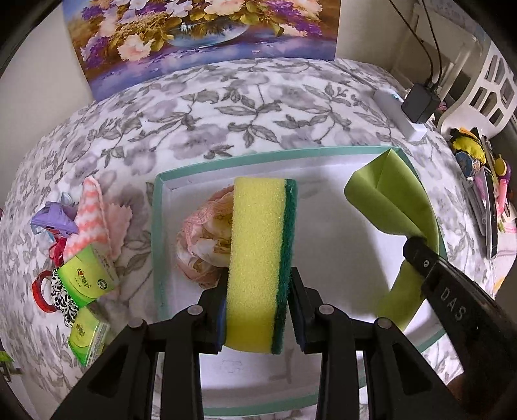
In the camera's image, would moving the green packet at 96,282 straight to the right head it toward the sponge? yes
If the picture were reflected across its vertical centre line, is the green packet at 96,282 then to the left or right of the sponge? right
If this were one lens of a stereo pair, which would show the smaller disparity between left and right images: the green packet at 96,282 or the sponge? the green packet
